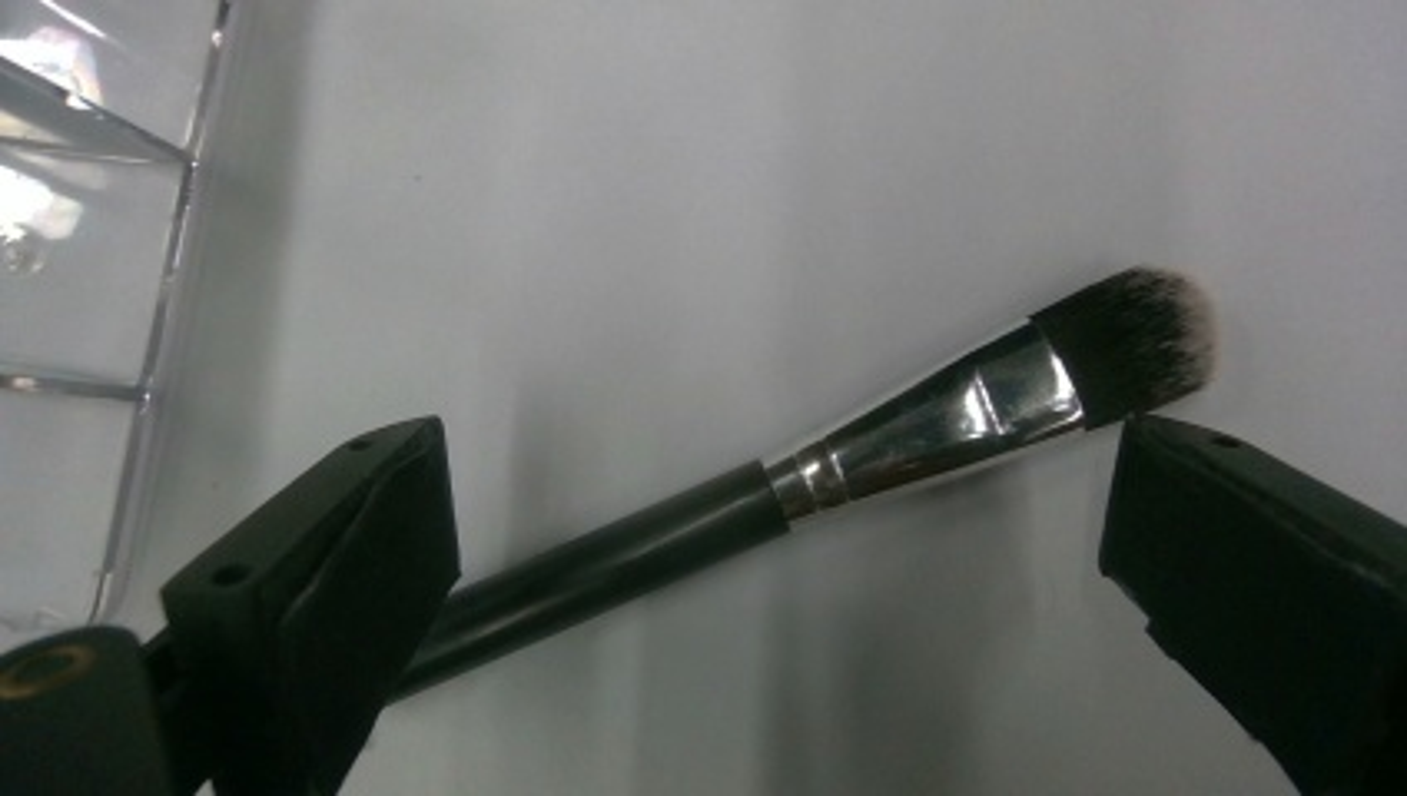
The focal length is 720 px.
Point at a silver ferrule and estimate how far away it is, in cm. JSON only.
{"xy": [993, 406], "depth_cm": 10.4}
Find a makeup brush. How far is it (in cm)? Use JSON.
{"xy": [1106, 356], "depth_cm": 10.3}
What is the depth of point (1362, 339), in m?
0.11
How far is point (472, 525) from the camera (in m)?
0.12
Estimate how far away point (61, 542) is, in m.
0.11
